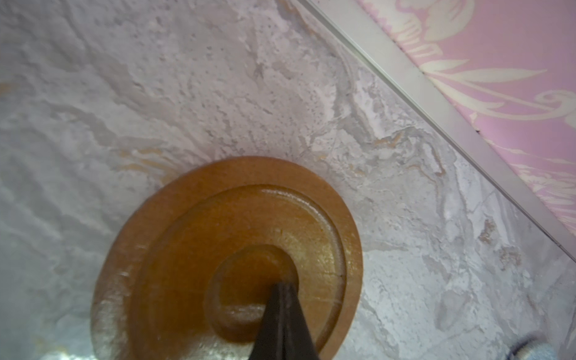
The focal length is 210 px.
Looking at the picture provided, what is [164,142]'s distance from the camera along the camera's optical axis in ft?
0.259

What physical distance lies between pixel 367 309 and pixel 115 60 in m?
0.165

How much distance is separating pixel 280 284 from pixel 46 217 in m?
0.087

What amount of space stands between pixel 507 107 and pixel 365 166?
4.57 inches

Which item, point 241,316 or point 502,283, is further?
point 502,283

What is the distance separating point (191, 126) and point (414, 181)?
129 mm

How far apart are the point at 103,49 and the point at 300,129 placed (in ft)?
0.259

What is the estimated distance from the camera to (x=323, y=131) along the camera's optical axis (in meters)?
0.104

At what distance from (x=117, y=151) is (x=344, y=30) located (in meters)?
0.118

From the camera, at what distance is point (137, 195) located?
0.254ft

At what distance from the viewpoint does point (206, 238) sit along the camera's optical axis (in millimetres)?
81

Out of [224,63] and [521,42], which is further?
[521,42]

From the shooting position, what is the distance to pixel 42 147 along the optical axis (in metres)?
0.066

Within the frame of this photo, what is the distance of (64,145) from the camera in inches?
2.69

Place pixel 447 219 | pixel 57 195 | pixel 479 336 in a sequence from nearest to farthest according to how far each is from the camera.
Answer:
pixel 57 195 → pixel 447 219 → pixel 479 336

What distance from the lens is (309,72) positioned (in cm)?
9.8

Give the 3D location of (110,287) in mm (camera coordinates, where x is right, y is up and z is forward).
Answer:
(-61, -35, 71)

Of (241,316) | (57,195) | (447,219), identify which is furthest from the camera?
(447,219)

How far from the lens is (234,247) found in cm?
8.6

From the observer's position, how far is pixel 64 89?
2.65 inches

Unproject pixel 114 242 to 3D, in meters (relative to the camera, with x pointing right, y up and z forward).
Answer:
(-0.060, -0.020, 0.070)

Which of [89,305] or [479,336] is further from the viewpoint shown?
[479,336]

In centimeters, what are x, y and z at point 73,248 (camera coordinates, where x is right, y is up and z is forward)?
(-7.5, -2.3, 7.2)
